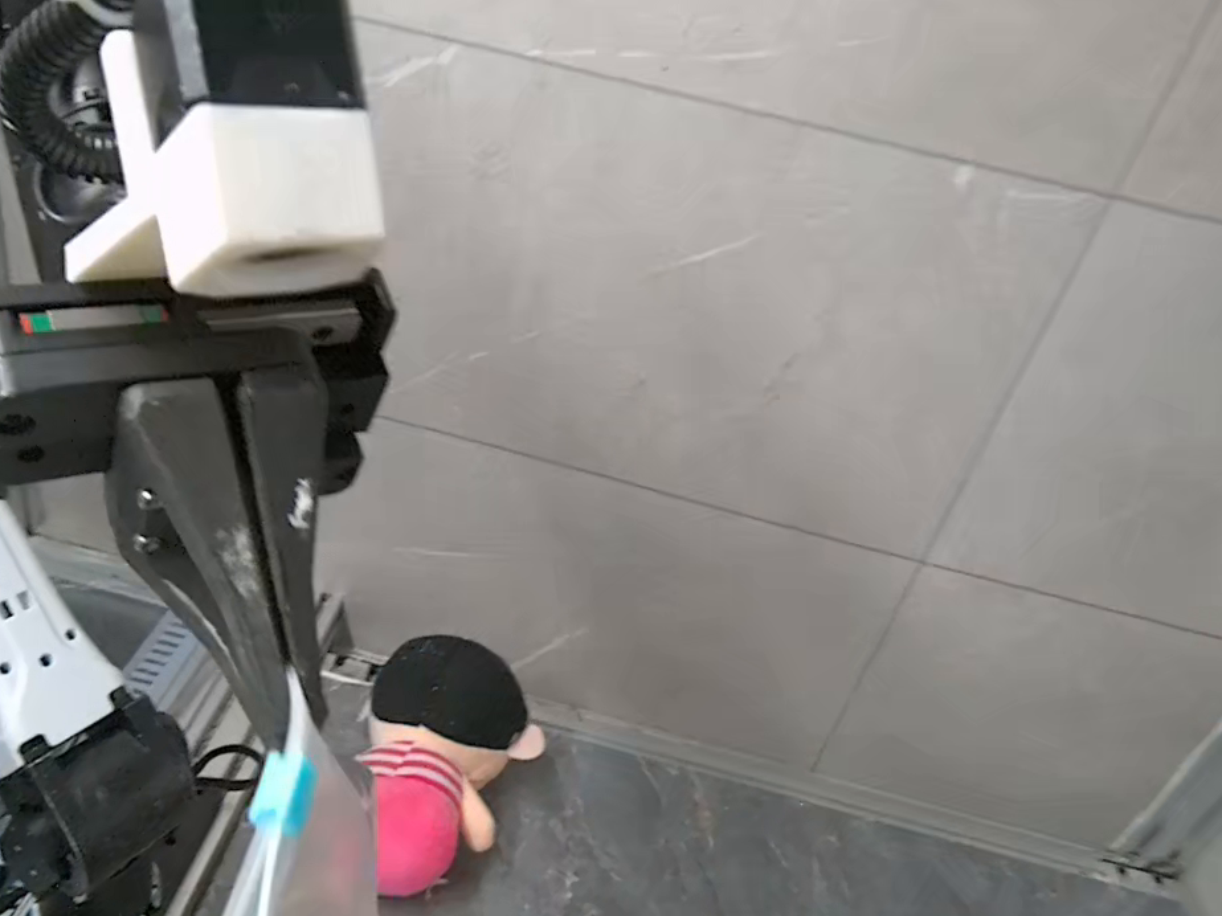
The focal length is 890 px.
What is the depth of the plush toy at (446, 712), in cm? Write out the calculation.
True span ≈ 13.3 cm
Opposite edges: (436, 636), (465, 842)
Span in the image = √((465 − 436)² + (842 − 636)²) = 208 px
Depth = focal length × true span / span in the image = 890 × 13.3 / 208 = 56.9 cm
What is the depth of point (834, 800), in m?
0.709
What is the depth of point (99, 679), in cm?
45.8
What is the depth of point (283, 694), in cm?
20.2
